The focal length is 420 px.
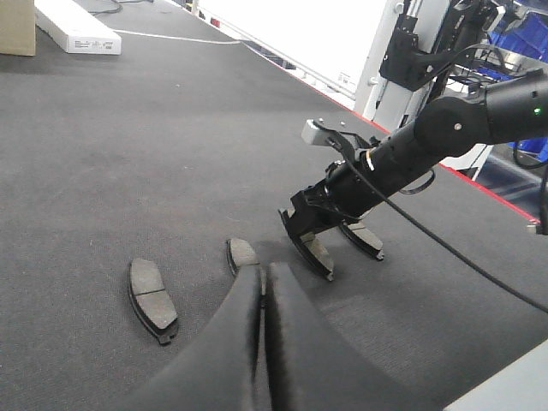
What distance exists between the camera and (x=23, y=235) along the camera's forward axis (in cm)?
47.7

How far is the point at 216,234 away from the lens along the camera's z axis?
0.561 metres

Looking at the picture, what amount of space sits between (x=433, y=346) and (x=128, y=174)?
1.548 feet

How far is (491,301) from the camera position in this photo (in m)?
0.580

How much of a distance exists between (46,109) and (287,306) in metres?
0.792

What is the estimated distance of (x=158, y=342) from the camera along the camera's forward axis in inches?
15.74

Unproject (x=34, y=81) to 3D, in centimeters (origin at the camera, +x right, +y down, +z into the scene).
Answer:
(-46.0, -21.2, 85.5)

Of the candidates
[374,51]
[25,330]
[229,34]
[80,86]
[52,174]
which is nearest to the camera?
[25,330]

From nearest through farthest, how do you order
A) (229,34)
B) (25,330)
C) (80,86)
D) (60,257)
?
(25,330) → (60,257) → (80,86) → (229,34)

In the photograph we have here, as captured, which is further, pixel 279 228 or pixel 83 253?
pixel 279 228

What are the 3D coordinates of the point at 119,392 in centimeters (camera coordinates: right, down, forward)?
(-11.9, 17.0, 35.1)

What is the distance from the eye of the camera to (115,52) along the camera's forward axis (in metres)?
1.125

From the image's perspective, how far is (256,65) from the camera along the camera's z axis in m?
1.400

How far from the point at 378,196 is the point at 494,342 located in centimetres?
23.4

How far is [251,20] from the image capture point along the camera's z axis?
1671mm

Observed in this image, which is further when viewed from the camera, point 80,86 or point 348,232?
point 80,86

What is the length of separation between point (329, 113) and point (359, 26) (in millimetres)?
295

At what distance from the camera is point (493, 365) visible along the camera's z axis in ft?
1.591

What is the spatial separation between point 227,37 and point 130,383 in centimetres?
151.6

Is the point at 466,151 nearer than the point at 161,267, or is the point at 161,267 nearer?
the point at 466,151

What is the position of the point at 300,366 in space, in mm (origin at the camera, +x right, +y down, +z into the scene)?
(6, 31, 74)

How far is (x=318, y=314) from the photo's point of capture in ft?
0.314

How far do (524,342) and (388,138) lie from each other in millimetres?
316
